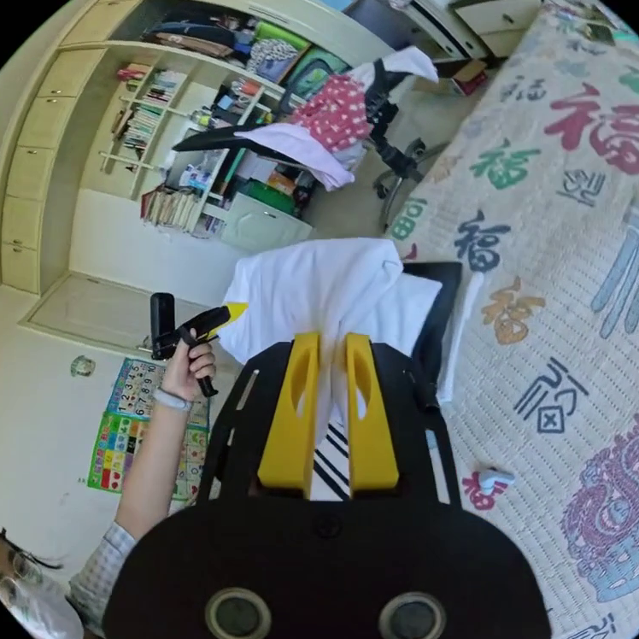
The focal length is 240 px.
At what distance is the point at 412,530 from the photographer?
1.48 inches

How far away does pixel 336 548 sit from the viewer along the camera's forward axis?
0.118 ft

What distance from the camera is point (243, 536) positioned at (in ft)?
0.125

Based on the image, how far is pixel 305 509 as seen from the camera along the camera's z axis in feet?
0.144

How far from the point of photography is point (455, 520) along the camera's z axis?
38mm

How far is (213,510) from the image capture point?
43mm

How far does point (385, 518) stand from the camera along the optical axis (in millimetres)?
41

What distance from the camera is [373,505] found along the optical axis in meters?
0.044

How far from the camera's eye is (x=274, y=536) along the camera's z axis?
3.9cm
